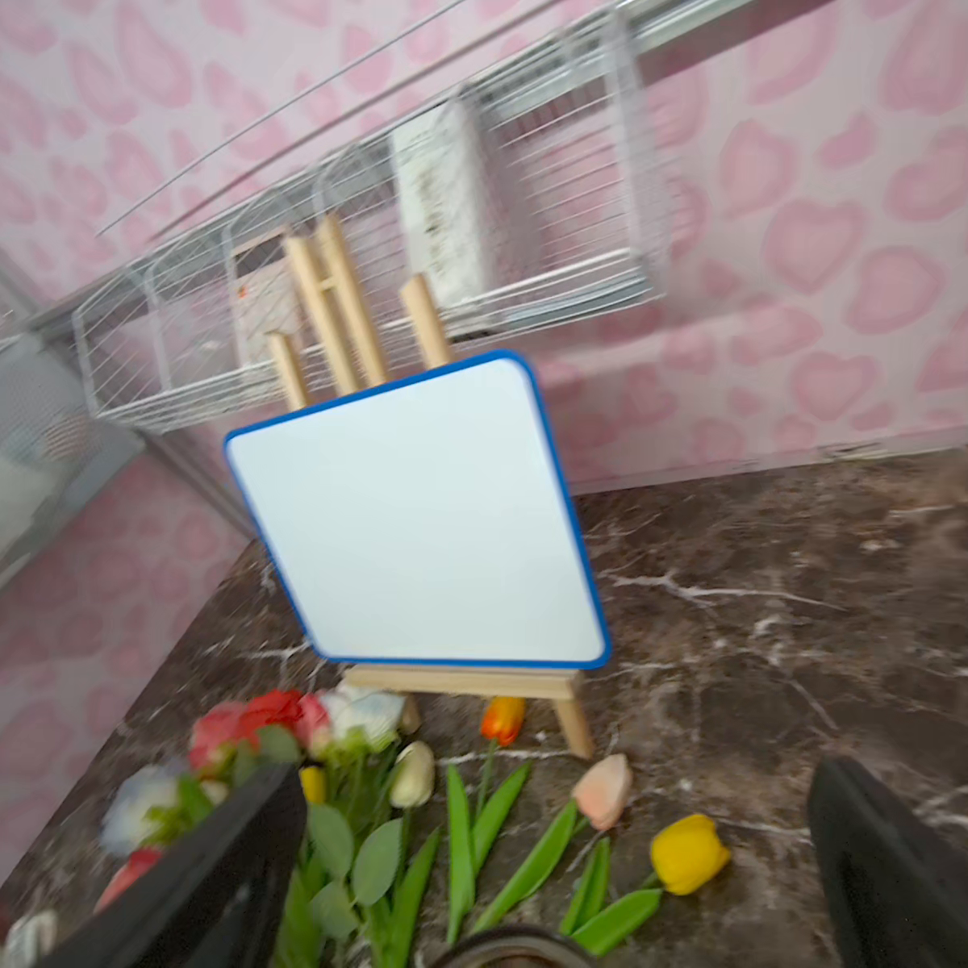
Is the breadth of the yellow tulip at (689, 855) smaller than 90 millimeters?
yes

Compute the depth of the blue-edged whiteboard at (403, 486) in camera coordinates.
358 millimeters

